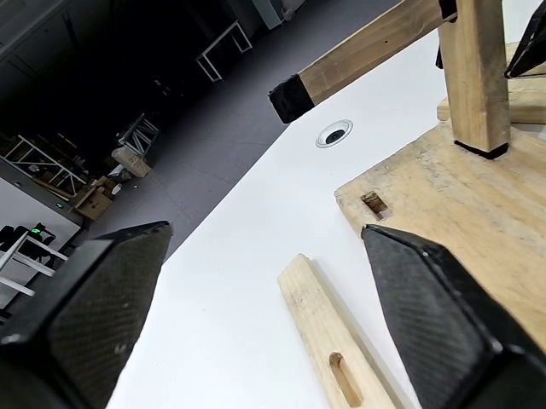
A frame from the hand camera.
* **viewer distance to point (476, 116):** 7.1 inches
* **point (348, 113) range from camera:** 15.9 inches
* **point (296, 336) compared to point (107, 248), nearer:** point (107, 248)
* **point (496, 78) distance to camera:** 6.4 inches
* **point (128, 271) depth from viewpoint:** 2.6 inches
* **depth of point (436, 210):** 7.6 inches
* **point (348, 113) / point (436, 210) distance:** 10.4 inches
